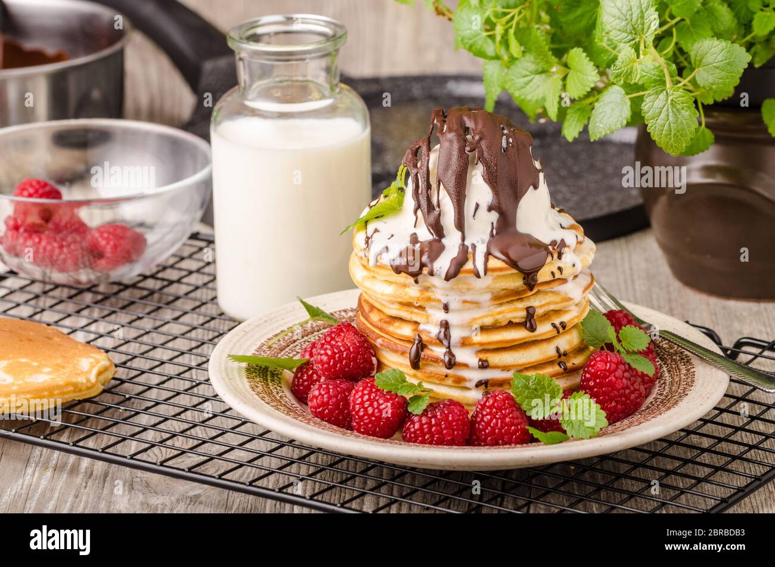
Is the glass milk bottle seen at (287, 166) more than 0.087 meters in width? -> No.
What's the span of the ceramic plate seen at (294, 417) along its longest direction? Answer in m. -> 0.178 meters.
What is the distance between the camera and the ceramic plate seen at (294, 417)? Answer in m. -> 0.551 meters.
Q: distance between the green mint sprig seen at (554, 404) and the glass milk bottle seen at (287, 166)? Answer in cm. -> 18.8 centimeters.
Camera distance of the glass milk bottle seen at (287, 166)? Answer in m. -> 0.670 meters.
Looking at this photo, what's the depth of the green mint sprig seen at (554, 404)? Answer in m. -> 0.542 meters.
